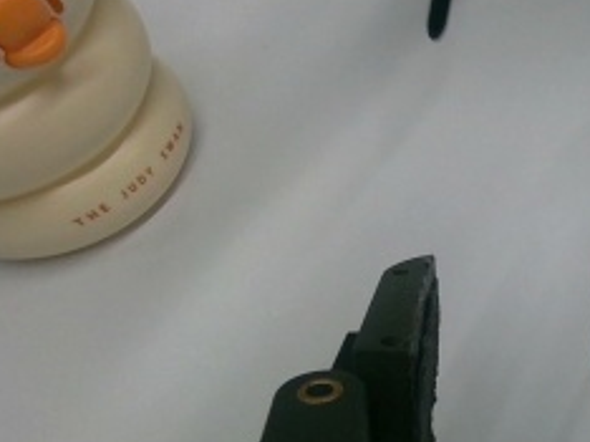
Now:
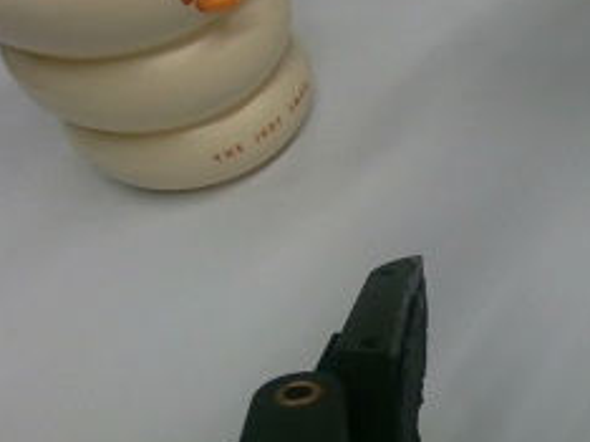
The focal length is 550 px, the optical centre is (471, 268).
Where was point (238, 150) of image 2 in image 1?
[103, 210]
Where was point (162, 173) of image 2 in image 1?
[20, 241]
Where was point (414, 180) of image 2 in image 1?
[312, 220]
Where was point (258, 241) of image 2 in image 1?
[141, 306]
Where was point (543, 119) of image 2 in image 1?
[450, 138]
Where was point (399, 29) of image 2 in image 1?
[292, 46]
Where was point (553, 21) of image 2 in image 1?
[459, 25]
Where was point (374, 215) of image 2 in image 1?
[269, 265]
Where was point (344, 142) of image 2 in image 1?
[234, 182]
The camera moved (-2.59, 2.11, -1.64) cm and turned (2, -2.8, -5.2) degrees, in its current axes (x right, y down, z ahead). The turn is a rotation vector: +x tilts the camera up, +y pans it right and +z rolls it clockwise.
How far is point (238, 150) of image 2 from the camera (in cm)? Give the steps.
Match in image 1: (103, 210)
Lens distortion: small
Corrected for the turn = (103, 210) rotated by (-2, 2.8, 5.2) degrees = (148, 200)
Disparity in x = 148 − 238 = -90 px
Pixels from centre = 148 − 471 = -323 px
Depth = (focal length × move right − pixels from centre × move ahead) / disparity = (550 × (-2.59) − (-323) × (-1.64)) / (-90) = (-1424.5 − 529.72) / (-90) = -1954.22 / (-90) = 21.7 cm
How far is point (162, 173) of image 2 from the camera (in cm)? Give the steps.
Match in image 1: (20, 241)
Lens distortion: too large to triangulate
Depth ≈ 21.4 cm
